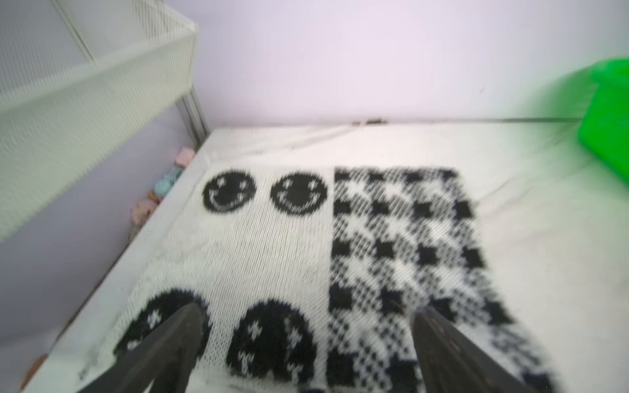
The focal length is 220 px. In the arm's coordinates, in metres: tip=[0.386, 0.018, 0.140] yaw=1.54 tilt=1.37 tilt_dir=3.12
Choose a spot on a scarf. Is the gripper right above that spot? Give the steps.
Scarf: pixel (340, 255)
Spot straight below the gripper: (321, 390)
Error right in the image ~ 0.026 m
Error up in the image ~ 0.106 m
Image right, in the arm's axes = (cos(yaw), sin(yaw)) = (cos(1.54), sin(1.54)) = (0.031, 1.000)
Image up, in the arm's axes = (-sin(yaw), cos(yaw)) = (-1.000, 0.031)
Move = error right * image right + error up * image up = 0.026 * (0.031, 1.000) + 0.106 * (-1.000, 0.031) = (-0.105, 0.029) m
Goal = tip + move = (0.386, 0.018) + (-0.105, 0.029) = (0.281, 0.047) m
Distance to move = sqrt((-0.105)**2 + 0.029**2) = 0.109 m
Lined up (within 0.02 m)? 0.109 >= 0.02, so no
